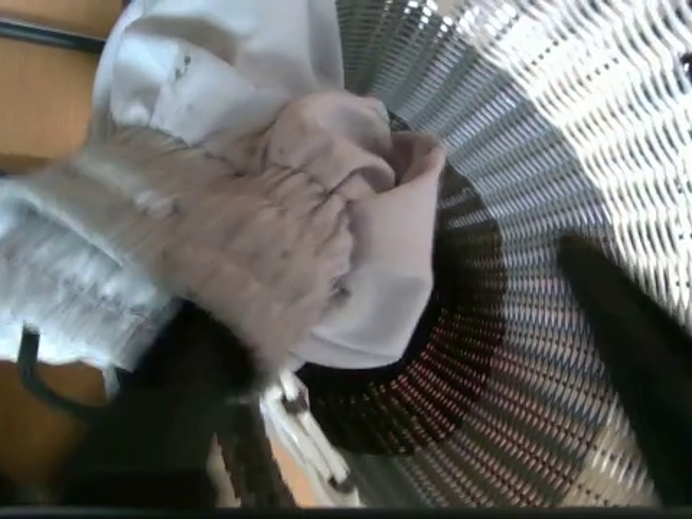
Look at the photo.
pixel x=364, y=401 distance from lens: 61.3 centimeters
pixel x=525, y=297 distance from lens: 52.7 centimeters
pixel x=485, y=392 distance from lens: 55.7 centimeters
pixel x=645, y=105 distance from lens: 30.0 centimeters
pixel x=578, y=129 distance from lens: 35.5 centimeters
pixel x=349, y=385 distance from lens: 61.4 centimeters
